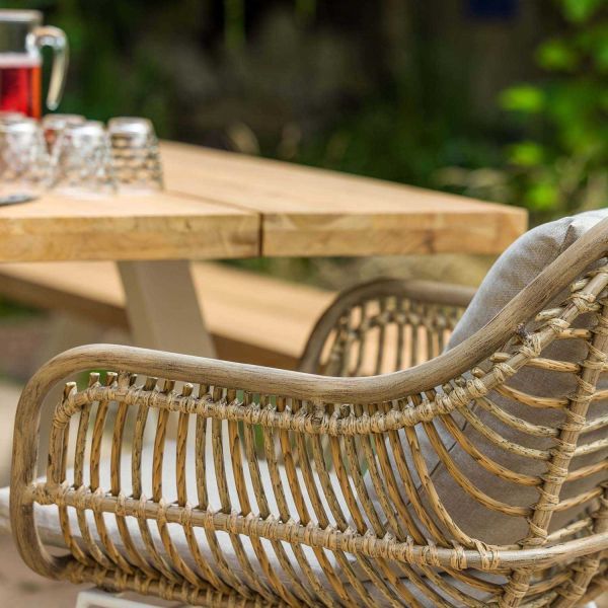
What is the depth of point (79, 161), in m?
3.42
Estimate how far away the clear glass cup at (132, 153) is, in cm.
347.1
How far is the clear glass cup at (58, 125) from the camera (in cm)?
351.9
